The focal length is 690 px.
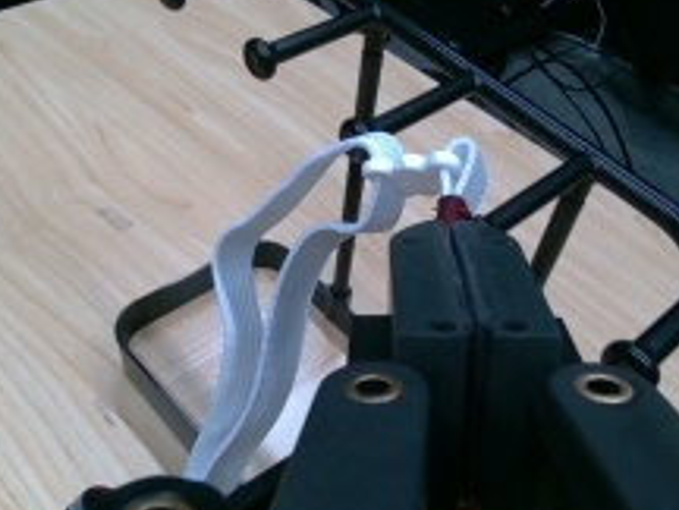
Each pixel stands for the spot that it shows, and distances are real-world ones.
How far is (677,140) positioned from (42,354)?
172.4cm

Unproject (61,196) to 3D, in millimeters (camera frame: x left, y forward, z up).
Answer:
(163, 415, 34)

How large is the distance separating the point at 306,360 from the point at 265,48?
183 mm

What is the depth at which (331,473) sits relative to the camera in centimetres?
6.0

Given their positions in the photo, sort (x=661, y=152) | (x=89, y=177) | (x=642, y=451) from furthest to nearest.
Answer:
(x=661, y=152), (x=89, y=177), (x=642, y=451)

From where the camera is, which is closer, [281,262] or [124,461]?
[124,461]

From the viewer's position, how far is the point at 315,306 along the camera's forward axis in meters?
0.368

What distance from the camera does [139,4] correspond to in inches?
22.20

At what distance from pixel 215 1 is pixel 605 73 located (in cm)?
156.0

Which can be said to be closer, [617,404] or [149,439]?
[617,404]

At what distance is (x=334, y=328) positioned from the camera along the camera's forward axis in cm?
36.0

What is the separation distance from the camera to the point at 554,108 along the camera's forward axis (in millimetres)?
1699

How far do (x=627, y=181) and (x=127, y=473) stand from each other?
24.3 cm

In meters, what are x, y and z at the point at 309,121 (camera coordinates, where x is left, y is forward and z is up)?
(0.020, 0.491, 0.095)

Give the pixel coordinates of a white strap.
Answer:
(268,291)

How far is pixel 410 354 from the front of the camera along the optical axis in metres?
0.079

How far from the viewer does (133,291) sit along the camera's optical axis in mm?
374

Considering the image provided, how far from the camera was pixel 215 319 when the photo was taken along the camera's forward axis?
14.02 inches
